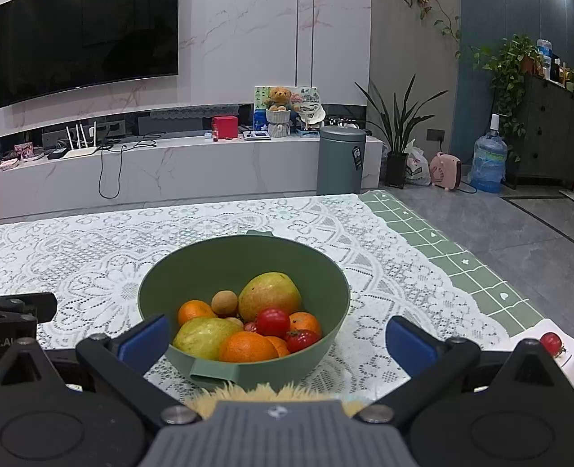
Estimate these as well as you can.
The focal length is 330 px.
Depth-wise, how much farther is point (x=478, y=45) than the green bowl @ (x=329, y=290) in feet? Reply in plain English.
5.4 ft farther.
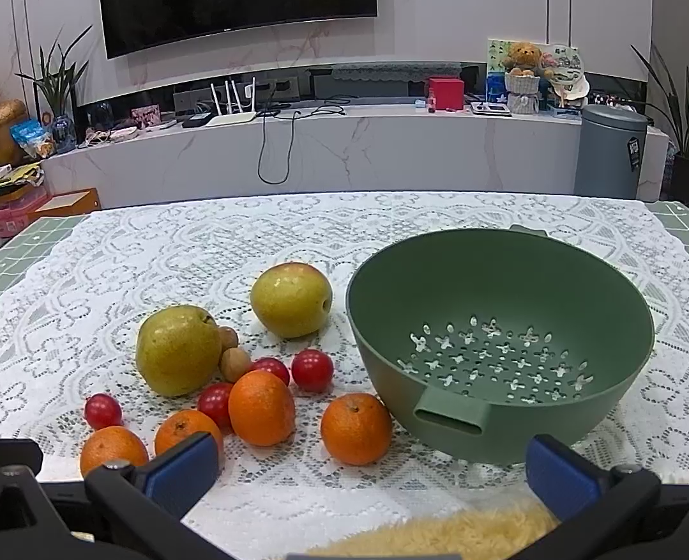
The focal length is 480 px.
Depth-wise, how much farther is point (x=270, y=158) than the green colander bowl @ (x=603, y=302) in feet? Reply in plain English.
5.1 ft farther.
